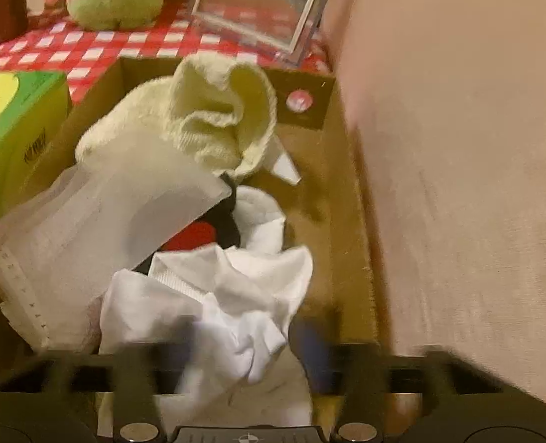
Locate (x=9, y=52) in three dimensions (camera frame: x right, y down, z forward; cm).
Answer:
(-42.4, -28.5, 45.0)

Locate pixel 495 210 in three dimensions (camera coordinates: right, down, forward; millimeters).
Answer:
(101, -6, 147)

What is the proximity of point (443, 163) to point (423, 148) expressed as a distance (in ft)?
0.094

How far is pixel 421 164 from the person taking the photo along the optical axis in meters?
0.227

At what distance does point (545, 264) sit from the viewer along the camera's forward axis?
0.112 meters

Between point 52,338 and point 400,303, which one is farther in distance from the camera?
point 400,303

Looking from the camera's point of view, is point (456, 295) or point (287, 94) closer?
point (456, 295)

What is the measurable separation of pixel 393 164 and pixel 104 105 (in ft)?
0.837

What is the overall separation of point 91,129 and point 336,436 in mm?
272

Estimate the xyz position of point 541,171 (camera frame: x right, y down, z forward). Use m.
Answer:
(0.106, -0.020, 0.118)

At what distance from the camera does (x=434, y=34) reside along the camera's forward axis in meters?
0.211

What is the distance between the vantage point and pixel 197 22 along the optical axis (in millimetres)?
512

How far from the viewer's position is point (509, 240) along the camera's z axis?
135mm

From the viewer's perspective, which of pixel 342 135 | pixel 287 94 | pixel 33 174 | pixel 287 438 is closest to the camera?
pixel 287 438

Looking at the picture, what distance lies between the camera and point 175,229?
0.212 meters

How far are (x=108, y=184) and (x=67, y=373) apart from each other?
0.506 feet

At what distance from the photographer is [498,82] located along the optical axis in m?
0.146

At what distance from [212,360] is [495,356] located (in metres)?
0.122

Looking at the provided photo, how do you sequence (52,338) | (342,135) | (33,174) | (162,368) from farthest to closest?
(342,135) → (33,174) → (52,338) → (162,368)

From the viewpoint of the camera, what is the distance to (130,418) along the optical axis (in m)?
0.062

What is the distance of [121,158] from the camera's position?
0.229 m

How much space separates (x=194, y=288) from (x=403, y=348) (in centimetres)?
13.6

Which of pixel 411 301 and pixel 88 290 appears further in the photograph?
pixel 411 301
